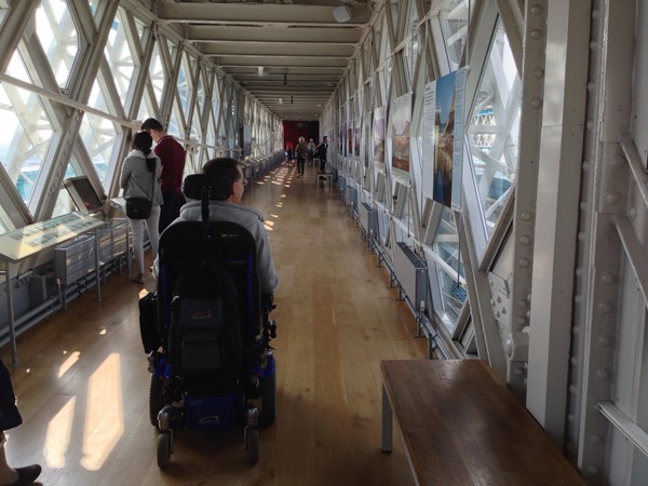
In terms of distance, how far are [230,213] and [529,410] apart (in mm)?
1455

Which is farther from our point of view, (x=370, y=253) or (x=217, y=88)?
(x=217, y=88)

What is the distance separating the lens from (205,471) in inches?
101

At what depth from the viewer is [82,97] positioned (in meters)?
5.47

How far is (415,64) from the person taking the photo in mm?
4691

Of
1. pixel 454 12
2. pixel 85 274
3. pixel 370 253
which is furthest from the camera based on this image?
pixel 370 253

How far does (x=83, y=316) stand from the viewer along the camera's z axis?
4668mm

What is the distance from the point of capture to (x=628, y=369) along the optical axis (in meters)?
1.65

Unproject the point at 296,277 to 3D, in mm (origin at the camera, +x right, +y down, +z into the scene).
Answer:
(-281, 347, 6012)

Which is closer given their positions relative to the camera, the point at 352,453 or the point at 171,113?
the point at 352,453

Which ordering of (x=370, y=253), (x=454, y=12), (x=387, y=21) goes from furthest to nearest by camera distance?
(x=370, y=253), (x=387, y=21), (x=454, y=12)

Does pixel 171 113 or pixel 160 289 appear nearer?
pixel 160 289

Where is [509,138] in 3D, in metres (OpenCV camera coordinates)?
(0.88, -0.50, 2.80)

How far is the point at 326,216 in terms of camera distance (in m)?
10.6

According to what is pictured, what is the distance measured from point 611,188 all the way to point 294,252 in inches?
229

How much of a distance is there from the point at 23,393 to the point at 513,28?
3122 mm

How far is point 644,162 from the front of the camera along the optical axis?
1515 mm

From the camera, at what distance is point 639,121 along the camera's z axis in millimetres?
1537

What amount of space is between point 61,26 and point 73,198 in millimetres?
1578

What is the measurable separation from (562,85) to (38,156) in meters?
4.62

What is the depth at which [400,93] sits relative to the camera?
5.64 meters

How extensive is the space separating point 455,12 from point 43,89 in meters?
3.21

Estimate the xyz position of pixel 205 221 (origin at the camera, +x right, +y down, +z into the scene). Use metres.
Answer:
(-0.49, -0.09, 2.44)
